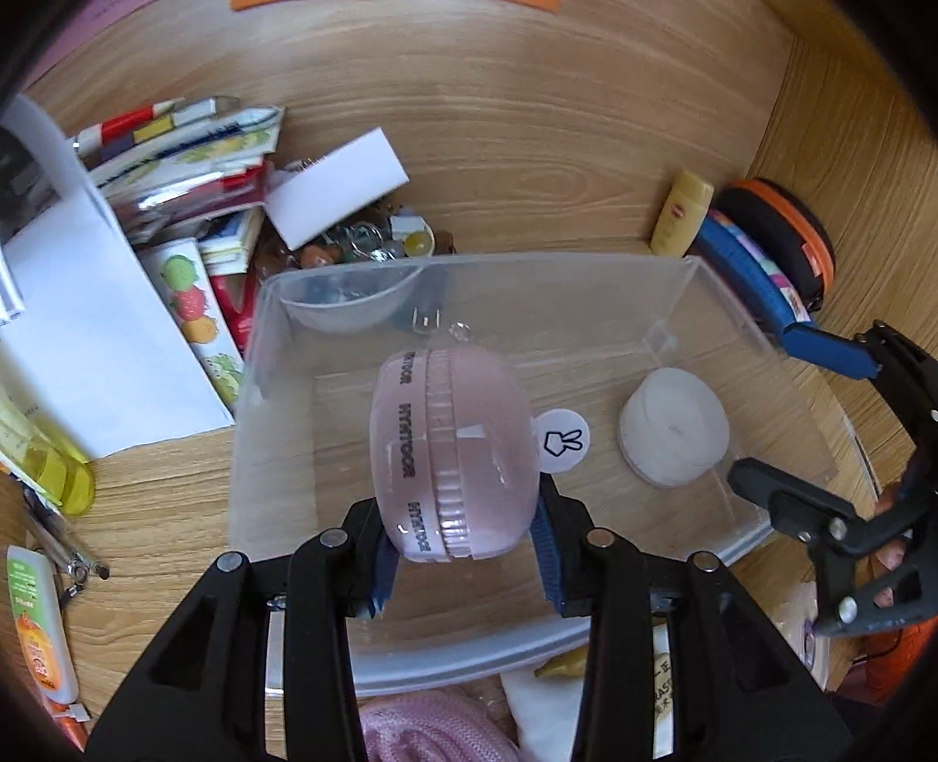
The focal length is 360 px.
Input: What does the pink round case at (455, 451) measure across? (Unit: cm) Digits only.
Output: 3.8
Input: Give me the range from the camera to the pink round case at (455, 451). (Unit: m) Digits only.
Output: 0.073
